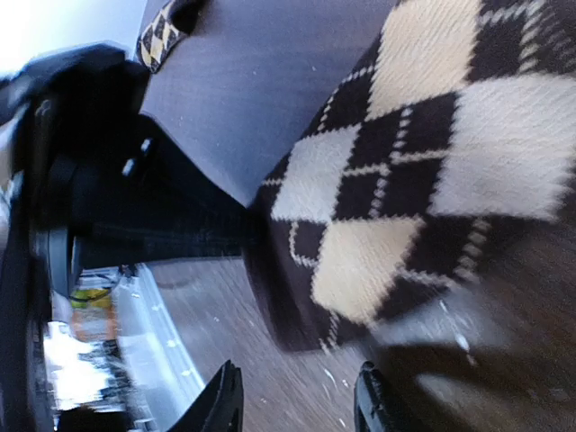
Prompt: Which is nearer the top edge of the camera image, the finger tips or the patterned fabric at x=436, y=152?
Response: the patterned fabric at x=436, y=152

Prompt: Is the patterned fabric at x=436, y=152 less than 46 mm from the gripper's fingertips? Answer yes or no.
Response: no

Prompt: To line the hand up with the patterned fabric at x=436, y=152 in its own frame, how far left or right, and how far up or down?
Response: right by 37 mm, up by 72 mm

